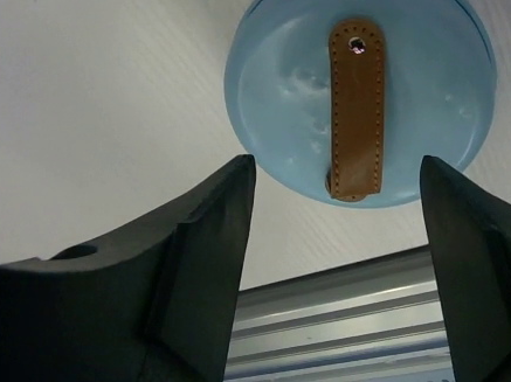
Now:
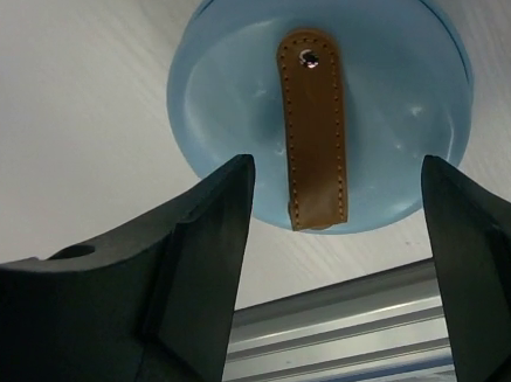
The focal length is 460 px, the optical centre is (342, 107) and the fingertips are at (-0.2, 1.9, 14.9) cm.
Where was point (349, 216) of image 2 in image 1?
[381, 188]
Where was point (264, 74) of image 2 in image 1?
[314, 60]
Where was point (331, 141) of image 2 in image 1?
[372, 119]
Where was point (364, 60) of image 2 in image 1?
[404, 47]
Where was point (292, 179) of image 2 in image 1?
[335, 151]
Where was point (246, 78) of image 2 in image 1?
[296, 65]
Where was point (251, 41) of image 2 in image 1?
[304, 30]
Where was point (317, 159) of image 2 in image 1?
[358, 134]
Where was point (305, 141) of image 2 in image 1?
[349, 118]
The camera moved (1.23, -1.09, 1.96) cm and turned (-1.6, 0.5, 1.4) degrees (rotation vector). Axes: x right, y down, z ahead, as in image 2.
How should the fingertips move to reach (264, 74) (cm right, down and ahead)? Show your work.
Match in image 1: (314, 60)
Lens distortion: small
Corrected for the turn = (314, 60) rotated by (1.6, -0.5, -1.4) degrees = (309, 48)
Disparity in x = 309 - 264 = 45 px
Pixels from centre = 309 - 342 = -33 px
Depth = (focal length * move right - pixels from centre * move ahead) / disparity = (460 * 1.23 - (-33) * 1.96) / 45 = (565.8 - (-64.68)) / 45 = 630.48 / 45 = 14.0 cm
Right of the camera = (x - centre x) * depth / focal length = (264 - 342) * 14.0 / 460 = -2.4 cm
Down from the camera = (y - centre y) * depth / focal length = (74 - 107) * 14.0 / 460 = -1.0 cm
Offset = (right, down, depth) - fingertips = (-2.4, -1.0, 14.0) - (-0.2, 1.9, 14.9) = (-2.2, -2.9, -0.9) cm
Between the fingers? no
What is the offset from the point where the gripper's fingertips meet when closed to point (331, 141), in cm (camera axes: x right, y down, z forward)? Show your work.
Match in image 1: (372, 119)
Lens distortion: small
Corrected for the turn = (372, 119) rotated by (1.6, -0.5, -1.4) degrees = (368, 105)
Disparity in x = 368 - 331 = 37 px
Pixels from centre = 368 - 342 = 26 px
Depth = (focal length * move right - pixels from centre * move ahead) / disparity = (460 * 1.23 - 26 * 1.96) / 37 = (565.8 - 50.96) / 37 = 514.84 / 37 = 13.9 cm
Right of the camera = (x - centre x) * depth / focal length = (331 - 342) * 13.9 / 460 = -0.3 cm
Down from the camera = (y - centre y) * depth / focal length = (141 - 107) * 13.9 / 460 = 1.0 cm
Offset = (right, down, depth) - fingertips = (-0.3, 1.0, 13.9) - (-0.2, 1.9, 14.9) = (-0.1, -0.9, -1.0) cm
Between the fingers? maybe
